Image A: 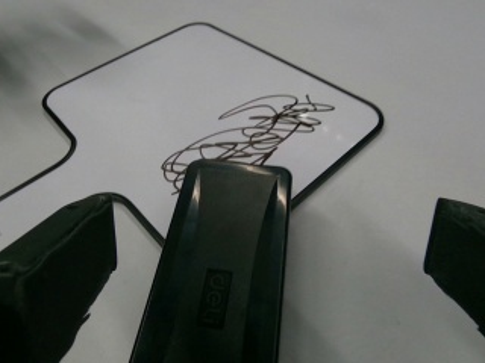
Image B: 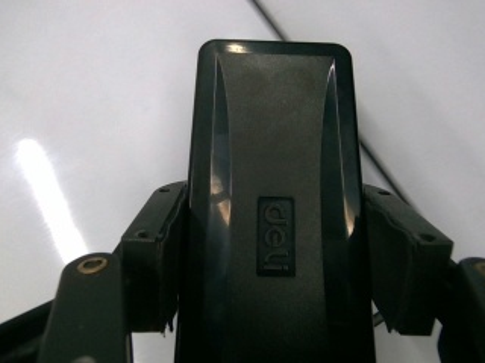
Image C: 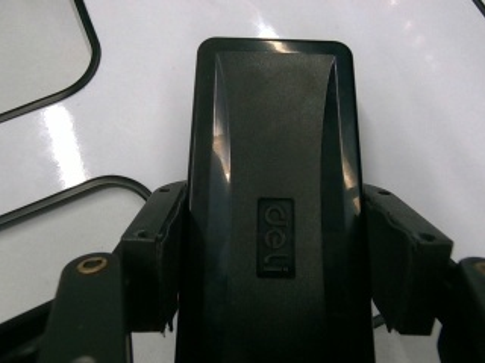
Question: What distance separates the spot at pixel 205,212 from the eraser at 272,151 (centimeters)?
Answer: 2.2

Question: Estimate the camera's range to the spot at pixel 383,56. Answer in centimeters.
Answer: 13.8

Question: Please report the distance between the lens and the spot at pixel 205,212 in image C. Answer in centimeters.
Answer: 7.9

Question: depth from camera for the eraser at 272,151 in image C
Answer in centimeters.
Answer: 8.2

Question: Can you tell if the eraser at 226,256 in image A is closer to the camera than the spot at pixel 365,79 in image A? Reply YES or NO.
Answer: YES.

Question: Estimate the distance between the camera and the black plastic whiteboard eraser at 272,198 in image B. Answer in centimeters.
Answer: 8.0

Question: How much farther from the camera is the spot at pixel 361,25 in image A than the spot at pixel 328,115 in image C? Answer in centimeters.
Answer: 21.2

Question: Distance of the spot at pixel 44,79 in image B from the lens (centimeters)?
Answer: 13.4

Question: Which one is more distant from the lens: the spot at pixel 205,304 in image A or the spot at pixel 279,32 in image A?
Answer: spot at pixel 279,32 in image A

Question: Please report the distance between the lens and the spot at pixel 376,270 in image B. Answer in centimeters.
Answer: 7.5

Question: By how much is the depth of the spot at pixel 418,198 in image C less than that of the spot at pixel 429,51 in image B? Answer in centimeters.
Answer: 2.5

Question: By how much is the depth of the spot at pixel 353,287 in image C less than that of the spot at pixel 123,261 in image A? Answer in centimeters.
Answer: 9.1

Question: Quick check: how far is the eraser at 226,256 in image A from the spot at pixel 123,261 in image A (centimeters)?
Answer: 6.6

